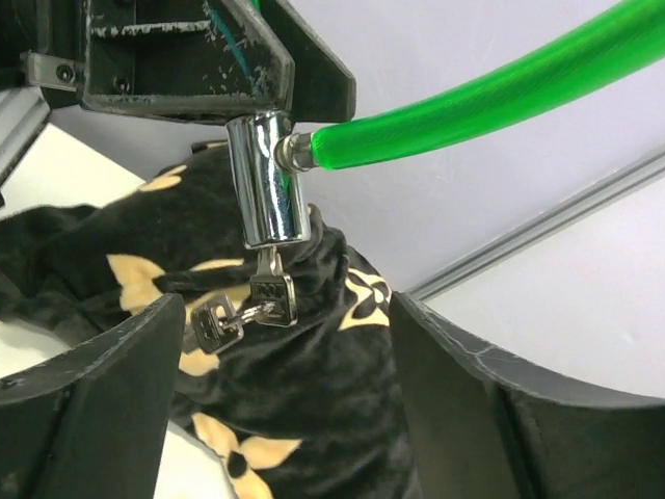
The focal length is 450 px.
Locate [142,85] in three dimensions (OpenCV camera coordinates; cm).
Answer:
(-6.6, -5.7, 14.9)

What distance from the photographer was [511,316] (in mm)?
794

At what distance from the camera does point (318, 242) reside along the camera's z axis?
509 mm

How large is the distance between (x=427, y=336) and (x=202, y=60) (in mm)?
102

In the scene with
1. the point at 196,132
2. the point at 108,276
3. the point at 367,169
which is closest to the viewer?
the point at 108,276

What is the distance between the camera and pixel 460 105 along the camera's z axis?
94mm

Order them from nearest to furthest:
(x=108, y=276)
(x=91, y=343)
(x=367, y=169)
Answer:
(x=91, y=343), (x=108, y=276), (x=367, y=169)

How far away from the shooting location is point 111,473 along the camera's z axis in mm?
86

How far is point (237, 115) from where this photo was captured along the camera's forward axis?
0.13 metres

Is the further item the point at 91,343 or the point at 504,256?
the point at 504,256

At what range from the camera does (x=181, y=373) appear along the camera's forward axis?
0.45 meters

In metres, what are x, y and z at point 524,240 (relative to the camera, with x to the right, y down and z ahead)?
(0.336, -0.016, 0.826)

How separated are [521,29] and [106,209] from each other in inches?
21.42

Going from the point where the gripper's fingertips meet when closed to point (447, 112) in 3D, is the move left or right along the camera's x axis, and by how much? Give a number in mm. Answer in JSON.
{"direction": "right", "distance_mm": 39}

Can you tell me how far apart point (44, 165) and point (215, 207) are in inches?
10.03

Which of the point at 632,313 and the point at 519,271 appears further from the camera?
the point at 519,271

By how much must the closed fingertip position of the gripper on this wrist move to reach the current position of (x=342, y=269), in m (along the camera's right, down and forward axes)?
(0.026, 0.006, 0.379)

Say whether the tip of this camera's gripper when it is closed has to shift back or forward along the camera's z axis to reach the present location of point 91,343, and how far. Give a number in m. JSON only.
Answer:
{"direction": "back", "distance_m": 0.053}

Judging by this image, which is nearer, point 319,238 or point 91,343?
point 91,343

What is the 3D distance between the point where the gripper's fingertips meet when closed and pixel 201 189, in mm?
393

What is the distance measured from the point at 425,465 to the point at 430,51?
0.58 metres

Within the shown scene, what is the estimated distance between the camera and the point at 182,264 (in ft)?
1.45

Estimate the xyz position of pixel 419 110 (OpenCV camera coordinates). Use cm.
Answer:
(1.9, -3.0, 10.0)

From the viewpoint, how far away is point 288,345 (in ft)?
1.54

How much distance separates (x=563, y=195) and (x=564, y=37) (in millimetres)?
782

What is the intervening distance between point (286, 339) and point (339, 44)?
1.250 ft

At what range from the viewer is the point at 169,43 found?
0.455 ft
